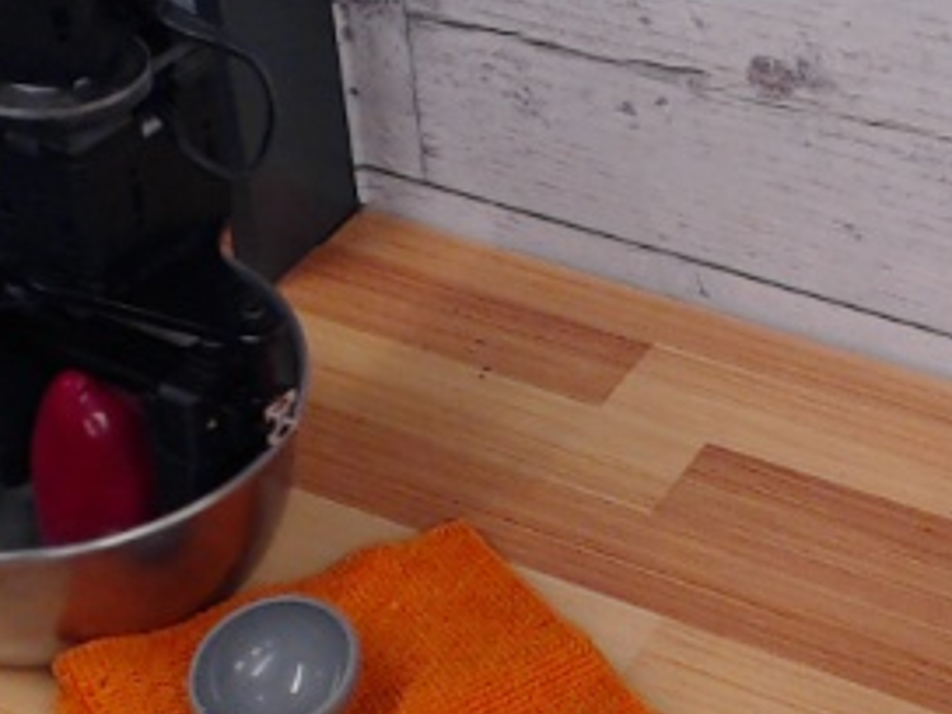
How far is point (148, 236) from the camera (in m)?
0.466
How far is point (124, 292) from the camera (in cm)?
46.1
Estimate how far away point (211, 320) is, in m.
0.455
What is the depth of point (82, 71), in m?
0.427
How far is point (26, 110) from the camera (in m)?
0.426
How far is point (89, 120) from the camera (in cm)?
42.9
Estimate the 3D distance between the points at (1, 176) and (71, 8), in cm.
4.7
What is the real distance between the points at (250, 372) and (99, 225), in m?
0.043
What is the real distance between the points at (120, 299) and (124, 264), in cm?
0.9
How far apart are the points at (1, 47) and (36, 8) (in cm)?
1.2
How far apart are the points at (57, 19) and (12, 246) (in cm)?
6.0
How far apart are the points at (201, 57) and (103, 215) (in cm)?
4.2
